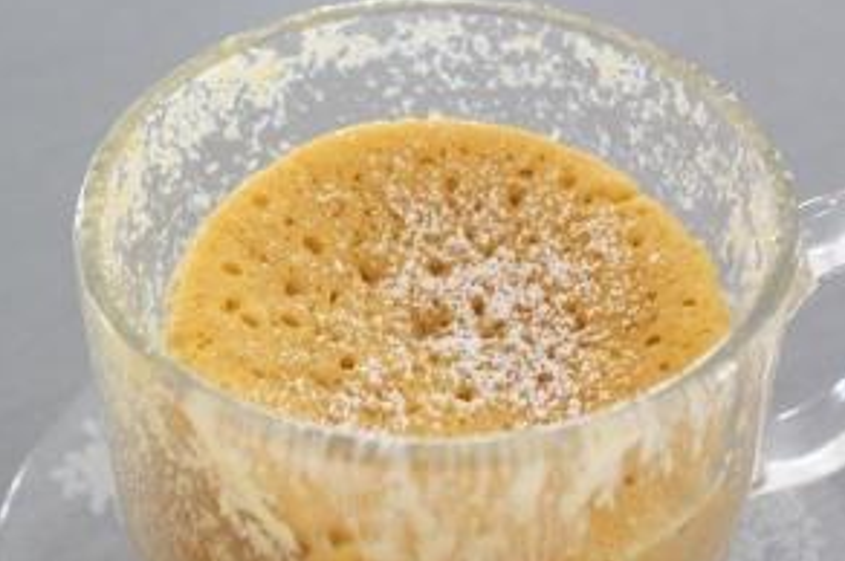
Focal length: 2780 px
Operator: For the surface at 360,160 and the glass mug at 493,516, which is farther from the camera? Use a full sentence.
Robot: Ranking the surface at 360,160 and the glass mug at 493,516 by depth, the farther comes out as the surface at 360,160.
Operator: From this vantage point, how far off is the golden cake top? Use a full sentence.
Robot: The golden cake top is at a depth of 37.3 cm.
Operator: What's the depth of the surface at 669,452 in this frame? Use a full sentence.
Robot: In this image, the depth of the surface at 669,452 is roughly 33.4 cm.
